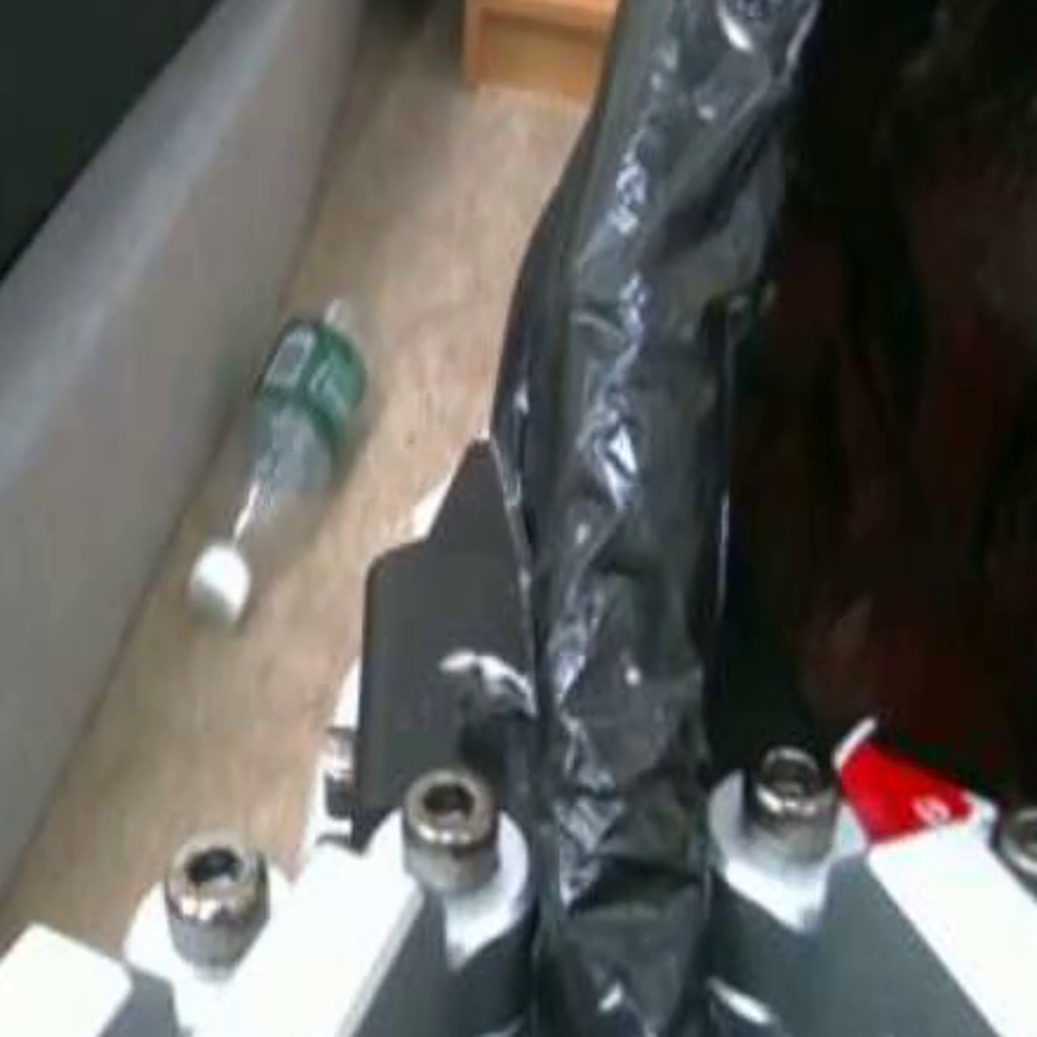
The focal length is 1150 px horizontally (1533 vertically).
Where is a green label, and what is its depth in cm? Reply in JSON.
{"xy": [316, 375], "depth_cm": 62.6}
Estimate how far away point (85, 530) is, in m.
0.51
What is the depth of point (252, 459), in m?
0.62
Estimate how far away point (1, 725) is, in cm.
47.7
